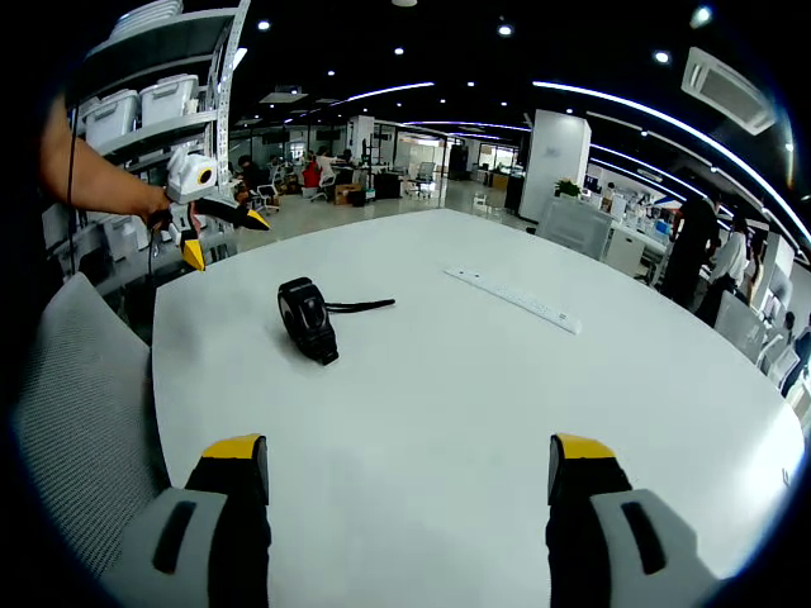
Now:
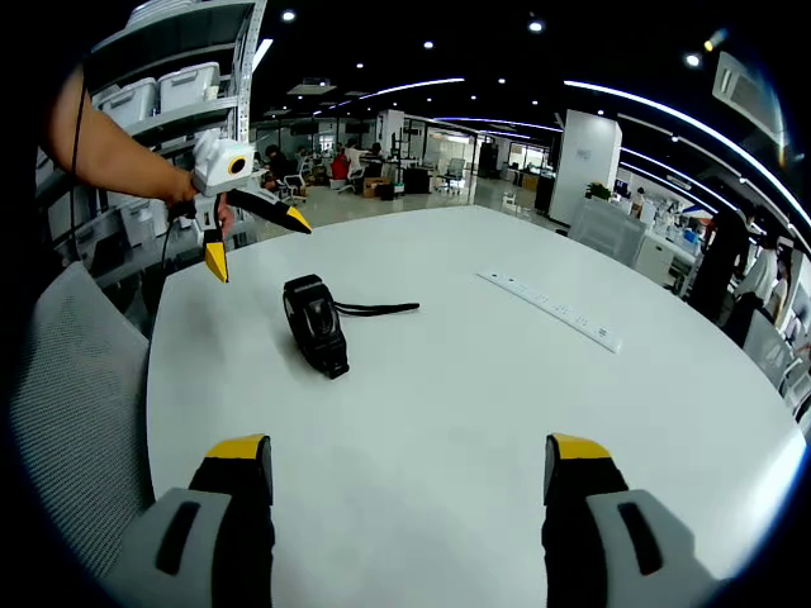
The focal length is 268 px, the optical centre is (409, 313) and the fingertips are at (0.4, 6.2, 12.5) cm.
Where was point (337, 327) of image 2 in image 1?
[327, 320]
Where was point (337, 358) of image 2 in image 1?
[328, 347]
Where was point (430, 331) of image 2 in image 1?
[407, 324]
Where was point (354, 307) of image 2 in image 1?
[336, 305]
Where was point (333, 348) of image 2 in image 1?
[325, 339]
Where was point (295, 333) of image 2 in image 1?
[289, 329]
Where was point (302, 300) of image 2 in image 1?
[297, 298]
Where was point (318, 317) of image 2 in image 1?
[312, 311]
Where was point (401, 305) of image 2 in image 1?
[378, 302]
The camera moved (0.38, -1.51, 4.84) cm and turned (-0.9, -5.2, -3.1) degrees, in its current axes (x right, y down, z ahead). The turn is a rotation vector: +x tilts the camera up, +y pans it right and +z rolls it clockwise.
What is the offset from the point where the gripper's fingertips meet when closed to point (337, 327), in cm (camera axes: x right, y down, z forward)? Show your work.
Match in image 1: (327, 320)
Lens distortion: too large to triangulate
Estimated depth ~ 26.9 cm
Right of the camera ~ -7.4 cm
Down from the camera ~ 1.4 cm
From the fingertips = (right, down, depth) - fingertips = (-7.4, 1.4, 26.9) - (0.4, 6.2, 12.5) = (-7.8, -4.8, 14.4) cm
Between the fingers? no
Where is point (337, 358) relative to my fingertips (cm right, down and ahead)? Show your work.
Match in image 1: (328, 347)
Lens distortion: small
Corrected for the turn = (328, 347) rotated by (0.9, 5.2, 3.1) degrees = (352, 338)
Disparity in y = 338 - 358 = -20 px
Pixels from centre = 338 - 313 = 25 px
Depth = (focal length * move down - pixels from centre * move ahead) / disparity = (268 * (-1.51) - 25 * 4.84) / (-20) = (-404.68 - 121) / (-20) = -525.68 / (-20) = 26.3 cm
Right of the camera ~ -7.3 cm
Down from the camera ~ 4.5 cm
From the fingertips = (right, down, depth) - fingertips = (-7.3, 4.5, 26.3) - (0.4, 6.2, 12.5) = (-7.7, -1.7, 13.8) cm
Between the fingers? no
